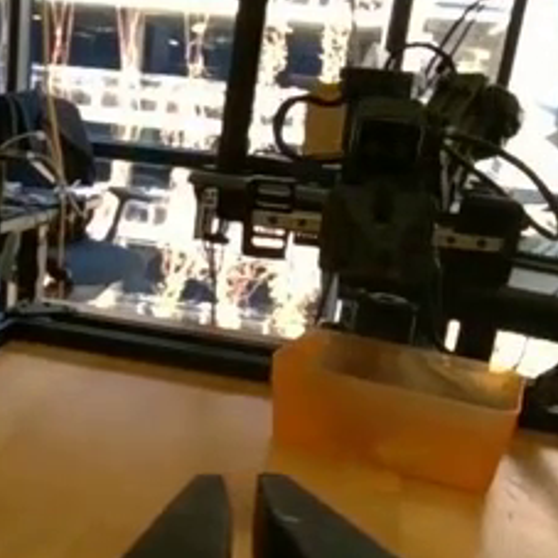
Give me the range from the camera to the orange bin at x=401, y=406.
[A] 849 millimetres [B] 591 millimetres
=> B
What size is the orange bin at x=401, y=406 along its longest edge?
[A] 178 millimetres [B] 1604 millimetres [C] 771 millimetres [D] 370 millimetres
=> A
